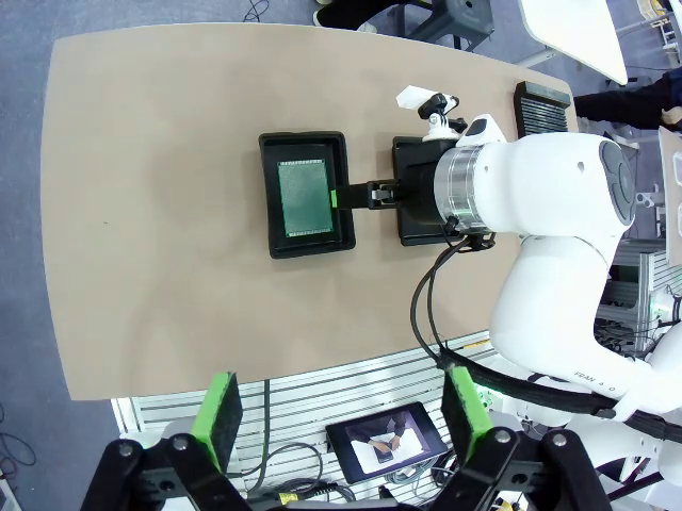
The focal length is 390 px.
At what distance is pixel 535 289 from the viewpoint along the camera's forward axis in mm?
301

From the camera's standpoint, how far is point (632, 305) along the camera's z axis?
159.2 centimetres

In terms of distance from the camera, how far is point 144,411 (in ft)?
2.142

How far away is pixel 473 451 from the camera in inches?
3.73

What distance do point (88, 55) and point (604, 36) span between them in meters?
1.498

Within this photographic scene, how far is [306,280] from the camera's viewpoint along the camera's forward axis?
0.617 meters

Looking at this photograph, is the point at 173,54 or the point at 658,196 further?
the point at 658,196

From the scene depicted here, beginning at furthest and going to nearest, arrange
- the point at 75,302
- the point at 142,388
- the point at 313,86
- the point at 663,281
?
the point at 663,281 > the point at 313,86 > the point at 142,388 > the point at 75,302

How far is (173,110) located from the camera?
51.8 centimetres

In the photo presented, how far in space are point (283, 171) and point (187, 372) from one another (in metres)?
0.352

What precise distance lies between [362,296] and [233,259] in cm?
22.7

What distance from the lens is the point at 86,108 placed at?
0.465 metres

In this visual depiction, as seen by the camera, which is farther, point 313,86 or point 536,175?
point 313,86

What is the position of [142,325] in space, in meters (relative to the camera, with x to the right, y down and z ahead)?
(-0.303, 0.099, 0.524)

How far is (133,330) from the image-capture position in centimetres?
51.9

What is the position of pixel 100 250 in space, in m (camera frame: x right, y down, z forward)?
(-0.359, -0.014, 0.494)

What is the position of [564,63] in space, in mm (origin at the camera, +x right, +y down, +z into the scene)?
(1576, -1394, 2134)

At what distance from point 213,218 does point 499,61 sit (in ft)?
2.317

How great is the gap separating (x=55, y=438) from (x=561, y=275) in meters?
1.784

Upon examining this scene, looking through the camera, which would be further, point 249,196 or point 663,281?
point 663,281

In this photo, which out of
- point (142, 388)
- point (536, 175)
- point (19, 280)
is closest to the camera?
point (536, 175)

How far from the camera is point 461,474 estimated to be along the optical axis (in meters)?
0.082

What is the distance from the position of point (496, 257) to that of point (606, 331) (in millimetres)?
1773
